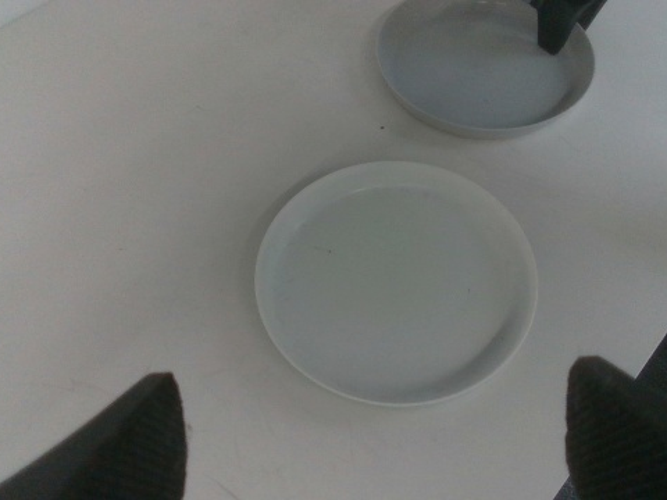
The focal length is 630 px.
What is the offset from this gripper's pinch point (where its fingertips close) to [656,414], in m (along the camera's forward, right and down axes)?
(-0.029, 0.038, -0.007)

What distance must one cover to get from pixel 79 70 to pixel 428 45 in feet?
1.082

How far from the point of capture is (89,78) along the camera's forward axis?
23.39 inches

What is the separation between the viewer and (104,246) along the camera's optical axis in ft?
1.549

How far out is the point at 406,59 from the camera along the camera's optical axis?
0.597 m

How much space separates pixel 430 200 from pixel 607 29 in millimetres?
284

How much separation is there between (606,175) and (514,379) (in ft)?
0.664

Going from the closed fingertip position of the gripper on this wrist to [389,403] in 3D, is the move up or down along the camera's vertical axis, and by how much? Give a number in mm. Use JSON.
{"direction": "down", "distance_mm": 63}

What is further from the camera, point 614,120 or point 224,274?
point 614,120

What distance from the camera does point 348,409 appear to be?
15.55 inches

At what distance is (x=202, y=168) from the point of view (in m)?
0.528

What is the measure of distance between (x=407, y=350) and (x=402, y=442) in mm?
59

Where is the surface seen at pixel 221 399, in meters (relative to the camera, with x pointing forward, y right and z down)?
(0.400, -0.070, 0.094)

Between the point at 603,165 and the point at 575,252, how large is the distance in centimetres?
9.4

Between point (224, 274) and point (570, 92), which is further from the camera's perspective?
point (570, 92)

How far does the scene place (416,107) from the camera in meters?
0.533

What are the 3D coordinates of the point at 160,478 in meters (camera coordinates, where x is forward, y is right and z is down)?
(0.107, -0.029, 0.038)

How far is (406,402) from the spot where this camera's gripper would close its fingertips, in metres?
0.277

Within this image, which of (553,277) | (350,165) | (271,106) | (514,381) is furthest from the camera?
(271,106)

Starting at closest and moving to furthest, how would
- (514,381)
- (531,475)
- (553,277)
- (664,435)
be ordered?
(664,435) → (531,475) → (514,381) → (553,277)

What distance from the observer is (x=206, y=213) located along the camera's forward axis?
0.493m

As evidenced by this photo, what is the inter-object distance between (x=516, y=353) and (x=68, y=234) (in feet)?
1.096

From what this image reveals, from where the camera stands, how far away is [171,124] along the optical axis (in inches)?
22.03

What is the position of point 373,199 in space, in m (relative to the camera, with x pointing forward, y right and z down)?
(0.488, 0.031, -0.039)

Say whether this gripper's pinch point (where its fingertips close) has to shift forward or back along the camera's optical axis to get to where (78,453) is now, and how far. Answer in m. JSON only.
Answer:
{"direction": "back", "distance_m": 0.031}

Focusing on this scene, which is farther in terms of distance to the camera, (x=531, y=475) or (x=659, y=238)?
(x=659, y=238)

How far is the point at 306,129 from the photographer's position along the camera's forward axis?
0.554 metres
